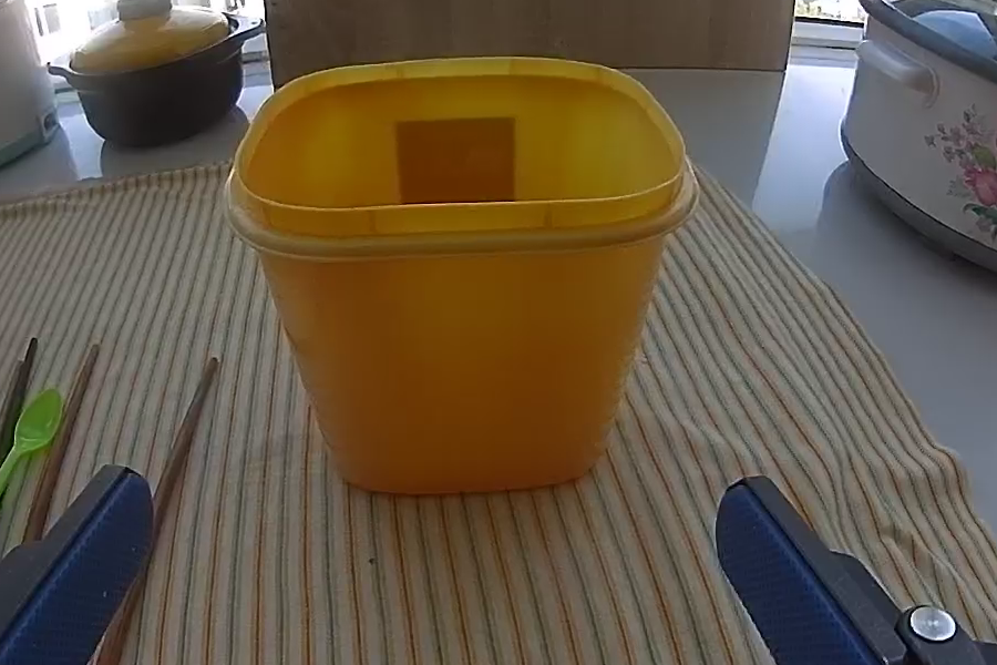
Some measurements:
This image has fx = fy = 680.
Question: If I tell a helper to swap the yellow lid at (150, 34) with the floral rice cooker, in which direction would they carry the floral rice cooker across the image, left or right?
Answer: Left

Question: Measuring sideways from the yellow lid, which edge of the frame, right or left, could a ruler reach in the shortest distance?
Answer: Left

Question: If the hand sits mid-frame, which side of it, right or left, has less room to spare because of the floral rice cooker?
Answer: Right

